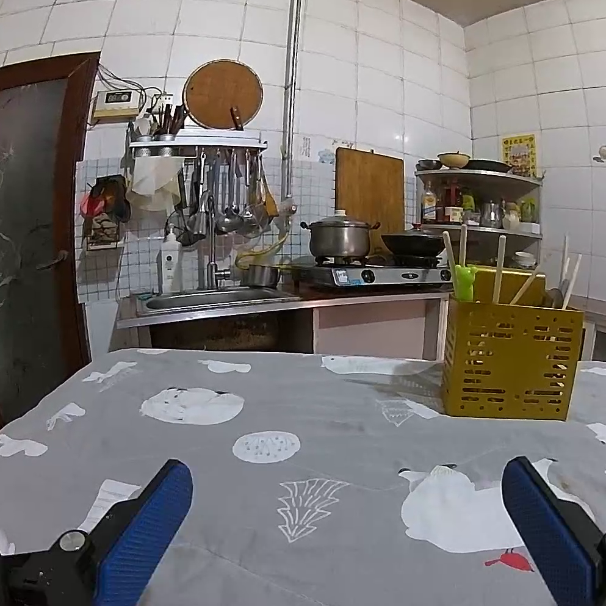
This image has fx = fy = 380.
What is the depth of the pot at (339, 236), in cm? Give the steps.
Real size ≈ 24.4 cm
Edges: (309, 238), (370, 232)
Size in the image = √((370 − 309)² + (238 − 232)²) = 61 px
Depth = focal length × real size / size in the image = 380 × 24.4 / 61 = 152.0 cm
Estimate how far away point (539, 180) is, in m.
1.816
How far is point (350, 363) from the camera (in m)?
0.550
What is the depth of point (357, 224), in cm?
141.3
